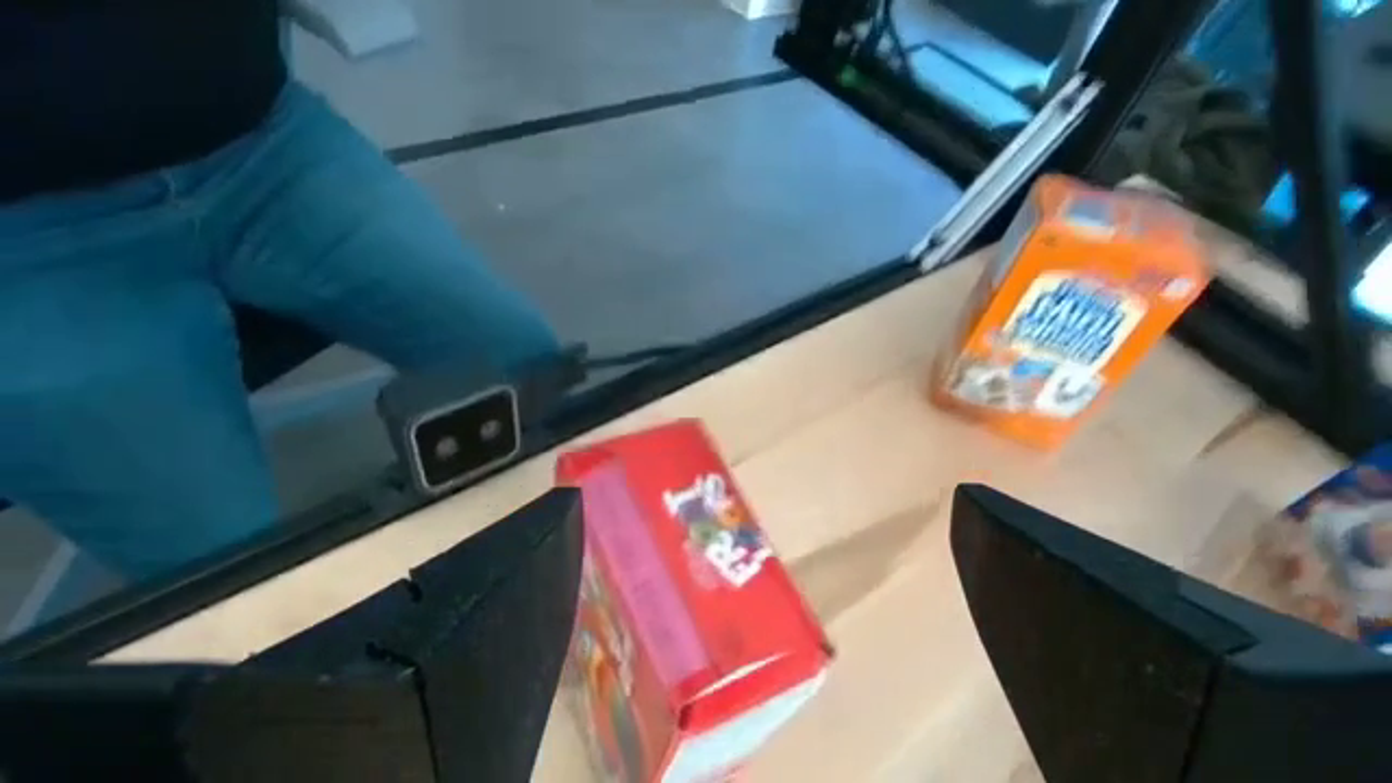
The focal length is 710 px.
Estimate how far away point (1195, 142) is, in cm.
110.3
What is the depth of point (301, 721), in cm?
4.6
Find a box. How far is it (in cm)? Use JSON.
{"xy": [1095, 275], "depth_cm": 30.4}
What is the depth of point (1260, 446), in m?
0.410
